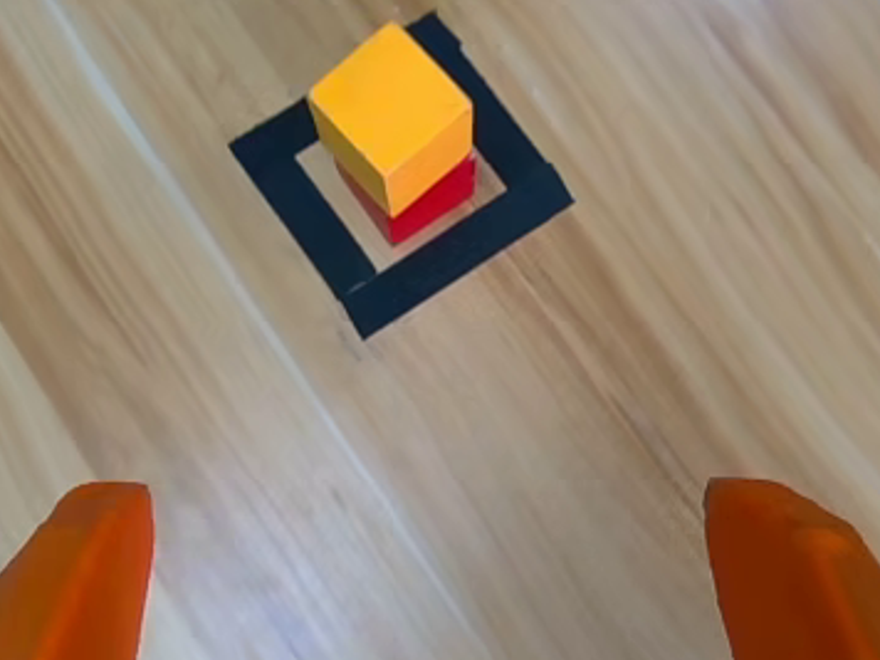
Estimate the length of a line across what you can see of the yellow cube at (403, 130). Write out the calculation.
Real size ≈ 5.0 cm
Opposite edges: (342, 60), (441, 174)
Size in pixels = sqrt((441 - 342)^2 + (174 - 60)^2) = 151 px
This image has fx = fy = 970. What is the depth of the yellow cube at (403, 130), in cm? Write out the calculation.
Depth = focal length * real size / size in pixels = 970 * 5.0 / 151 = 32.1 cm
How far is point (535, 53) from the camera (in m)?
0.398
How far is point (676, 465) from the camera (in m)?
0.375
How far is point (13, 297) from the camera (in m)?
0.399
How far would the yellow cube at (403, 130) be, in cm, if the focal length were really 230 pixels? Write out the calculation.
Depth = focal length * real size / size in pixels = 230 * 5.0 / 151 = 7.6 cm
